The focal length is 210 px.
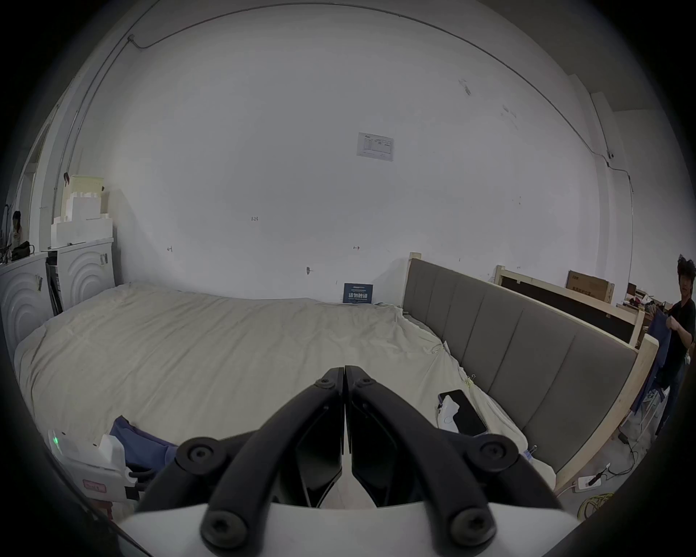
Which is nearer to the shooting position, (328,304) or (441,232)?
(328,304)

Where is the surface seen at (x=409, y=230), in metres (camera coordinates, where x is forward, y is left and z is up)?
(1.205, -0.374, 0.295)

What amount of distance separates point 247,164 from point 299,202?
404 millimetres

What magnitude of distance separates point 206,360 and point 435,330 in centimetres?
84.2

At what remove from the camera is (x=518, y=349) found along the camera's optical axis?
1.211 feet

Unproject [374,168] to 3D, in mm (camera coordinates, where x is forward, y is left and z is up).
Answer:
(1096, -155, 651)

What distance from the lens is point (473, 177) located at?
3.832ft

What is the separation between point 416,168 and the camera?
112.1 centimetres

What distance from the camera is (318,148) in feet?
3.382

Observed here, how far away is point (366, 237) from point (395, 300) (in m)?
0.439

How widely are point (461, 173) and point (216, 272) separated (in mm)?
1728

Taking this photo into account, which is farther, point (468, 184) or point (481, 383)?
point (468, 184)

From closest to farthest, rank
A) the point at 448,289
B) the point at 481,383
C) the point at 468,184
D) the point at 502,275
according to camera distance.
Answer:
the point at 481,383, the point at 448,289, the point at 468,184, the point at 502,275

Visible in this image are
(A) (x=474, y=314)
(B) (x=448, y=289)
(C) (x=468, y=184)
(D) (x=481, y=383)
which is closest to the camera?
(D) (x=481, y=383)

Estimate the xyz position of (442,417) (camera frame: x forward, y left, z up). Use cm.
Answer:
(37.4, -21.7, -32.0)

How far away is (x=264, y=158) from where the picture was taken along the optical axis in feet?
3.295

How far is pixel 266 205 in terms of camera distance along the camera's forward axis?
107.0 cm

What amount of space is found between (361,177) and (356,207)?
0.186 metres

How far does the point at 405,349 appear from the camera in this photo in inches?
27.56

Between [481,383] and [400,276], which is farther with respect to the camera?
[400,276]

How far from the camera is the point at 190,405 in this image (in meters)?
0.334

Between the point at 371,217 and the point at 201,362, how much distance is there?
3.529ft

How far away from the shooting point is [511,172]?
1183 mm
